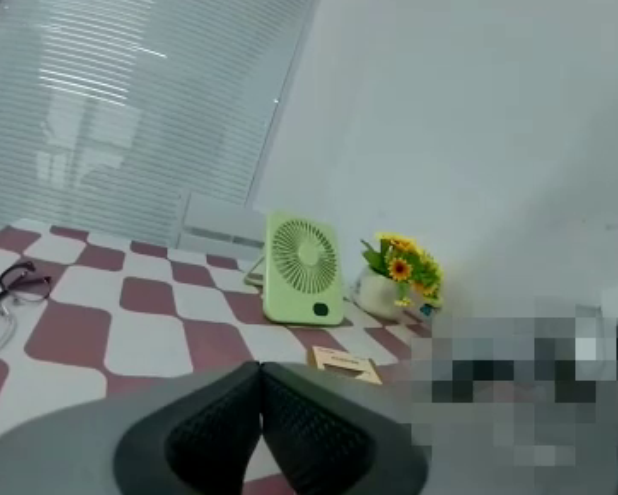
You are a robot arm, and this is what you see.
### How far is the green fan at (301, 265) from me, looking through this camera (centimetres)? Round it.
That's 36 centimetres.

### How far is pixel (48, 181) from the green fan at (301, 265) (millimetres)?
My estimate is 799 millimetres.

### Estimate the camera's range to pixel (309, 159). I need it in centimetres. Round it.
91 centimetres from the camera.

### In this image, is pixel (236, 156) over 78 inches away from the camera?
nope

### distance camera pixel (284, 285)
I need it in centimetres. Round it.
The camera is 33 centimetres from pixel (284, 285).

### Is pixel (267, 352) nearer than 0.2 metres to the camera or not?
nope

